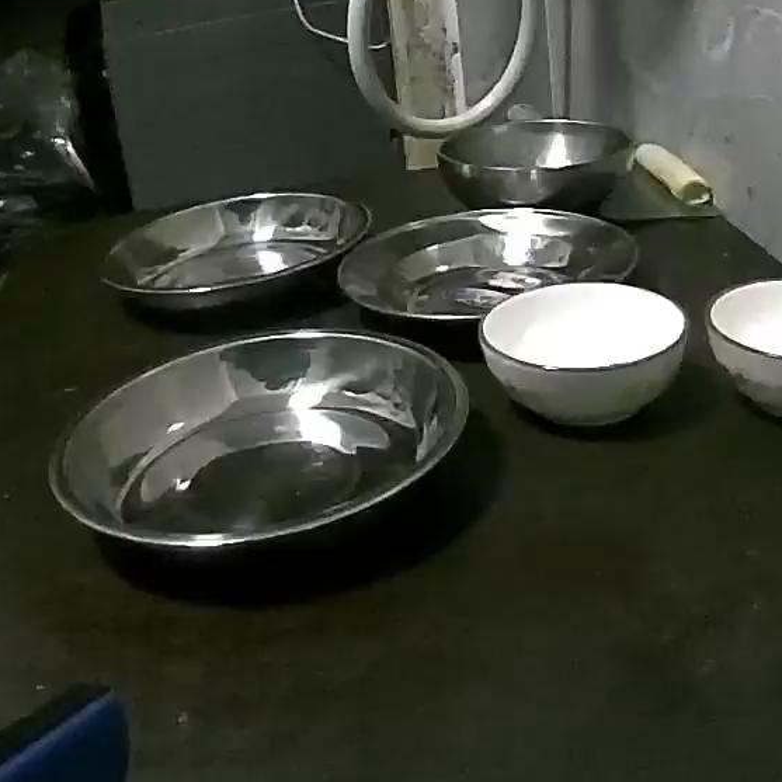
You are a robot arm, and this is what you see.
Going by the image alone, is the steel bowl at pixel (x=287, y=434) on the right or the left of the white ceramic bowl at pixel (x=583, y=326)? left
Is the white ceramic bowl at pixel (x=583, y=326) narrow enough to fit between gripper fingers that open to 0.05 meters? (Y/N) N
